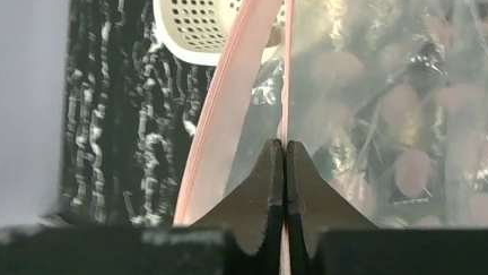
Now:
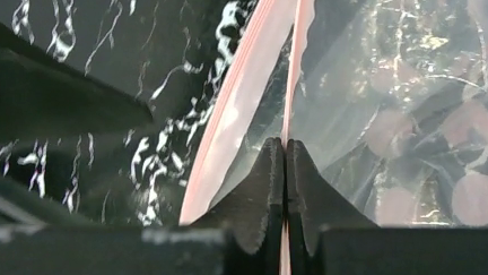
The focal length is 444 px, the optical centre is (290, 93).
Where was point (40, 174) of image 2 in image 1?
hidden
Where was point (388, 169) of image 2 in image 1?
hidden
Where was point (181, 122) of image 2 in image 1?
hidden
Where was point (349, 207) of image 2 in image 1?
on the gripper
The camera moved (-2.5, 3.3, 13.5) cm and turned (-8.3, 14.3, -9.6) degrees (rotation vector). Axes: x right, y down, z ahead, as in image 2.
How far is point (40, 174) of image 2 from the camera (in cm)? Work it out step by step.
Same point in image 1: hidden, so can't triangulate
Depth by eye ≈ 38.3 cm
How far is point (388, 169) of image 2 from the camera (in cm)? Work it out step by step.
Same point in image 1: hidden, so can't triangulate
Depth by eye ≈ 27.6 cm
